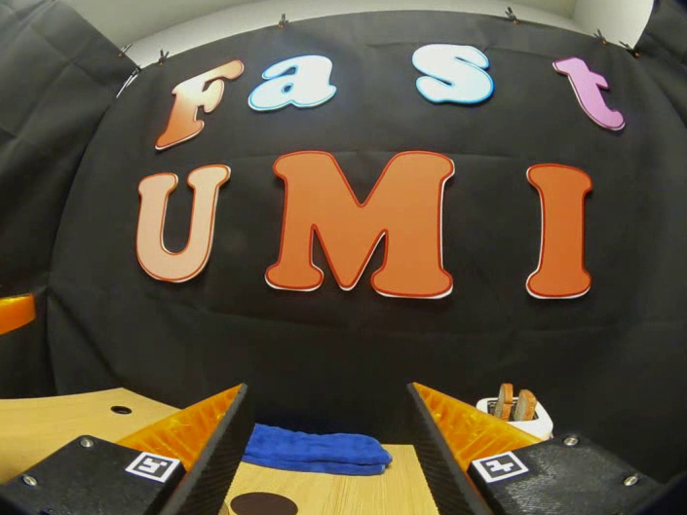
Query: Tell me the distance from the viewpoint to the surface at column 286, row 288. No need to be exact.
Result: 22 in
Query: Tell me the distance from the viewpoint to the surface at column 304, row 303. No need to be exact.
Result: 22 in
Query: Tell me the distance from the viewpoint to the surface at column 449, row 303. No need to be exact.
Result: 20 in
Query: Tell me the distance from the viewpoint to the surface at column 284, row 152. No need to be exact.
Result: 24 in
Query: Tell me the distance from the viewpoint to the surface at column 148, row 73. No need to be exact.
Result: 34 in
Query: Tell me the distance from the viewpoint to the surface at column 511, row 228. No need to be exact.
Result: 20 in
